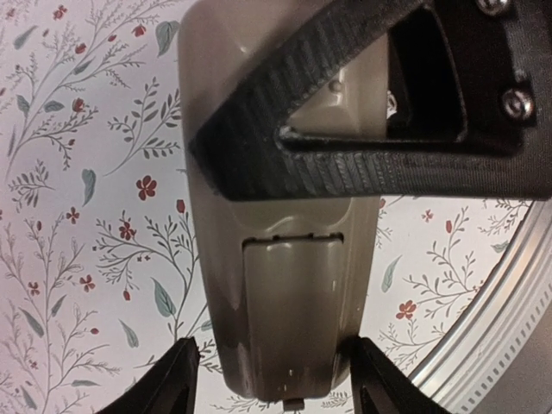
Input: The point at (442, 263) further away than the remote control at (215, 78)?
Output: yes
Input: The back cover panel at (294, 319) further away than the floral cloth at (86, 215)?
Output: no
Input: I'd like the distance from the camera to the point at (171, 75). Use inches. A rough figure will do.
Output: 8 inches
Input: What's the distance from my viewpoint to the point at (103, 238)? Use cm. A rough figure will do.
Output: 20 centimetres
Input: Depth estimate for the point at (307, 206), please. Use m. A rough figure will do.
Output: 0.06 metres
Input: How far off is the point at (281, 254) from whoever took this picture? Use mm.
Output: 67 millimetres
